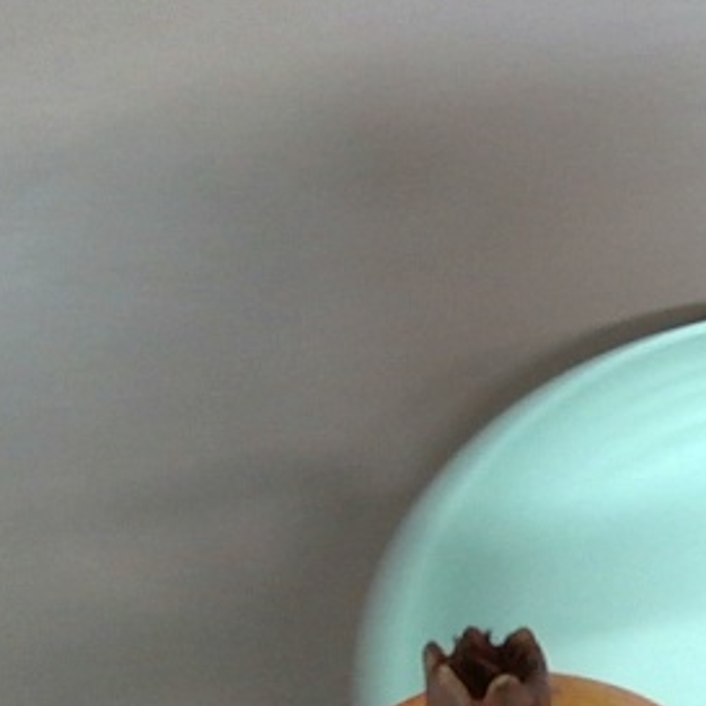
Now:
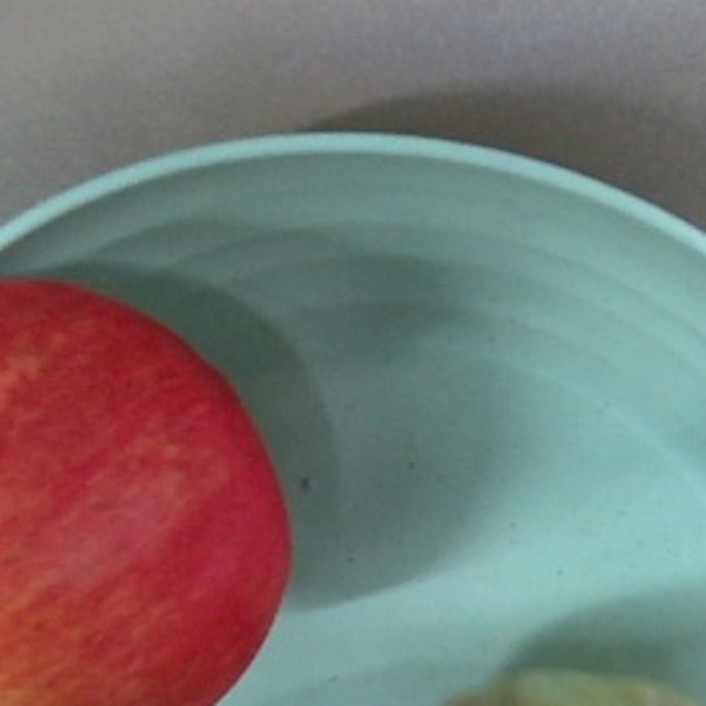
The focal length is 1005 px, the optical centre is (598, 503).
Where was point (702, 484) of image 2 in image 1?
out of view
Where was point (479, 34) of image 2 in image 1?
out of view
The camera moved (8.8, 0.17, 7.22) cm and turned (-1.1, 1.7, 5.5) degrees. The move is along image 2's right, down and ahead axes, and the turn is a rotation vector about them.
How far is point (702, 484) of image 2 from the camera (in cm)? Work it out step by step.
Match in image 1: out of view, so can't triangulate
Estimated depth ≈ 19.7 cm
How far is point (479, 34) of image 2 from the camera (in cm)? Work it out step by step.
Match in image 1: out of view, so can't triangulate
Estimated depth ≈ 16.9 cm
